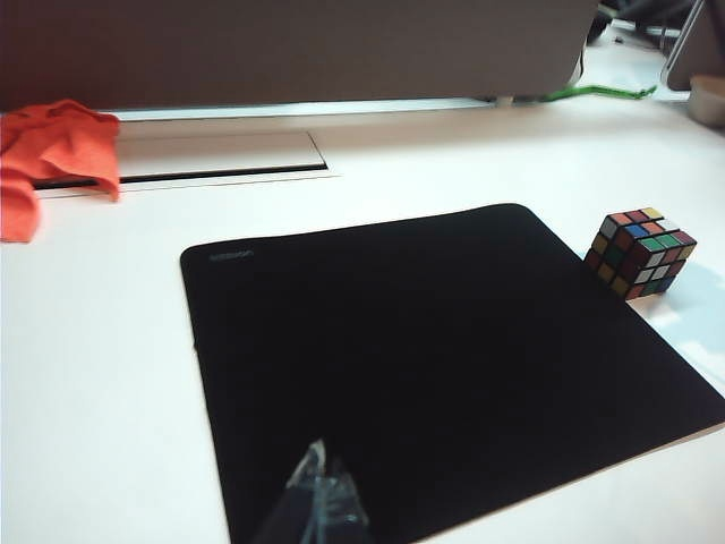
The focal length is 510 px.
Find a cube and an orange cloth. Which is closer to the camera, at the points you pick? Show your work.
Cube: pixel (638, 254), depth ≈ 44.3 cm
Orange cloth: pixel (57, 141), depth ≈ 51.6 cm
Compare the depths: 44.3 < 51.6
Closer: cube
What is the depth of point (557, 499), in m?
0.316
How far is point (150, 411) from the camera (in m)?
0.328
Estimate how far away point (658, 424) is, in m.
0.365
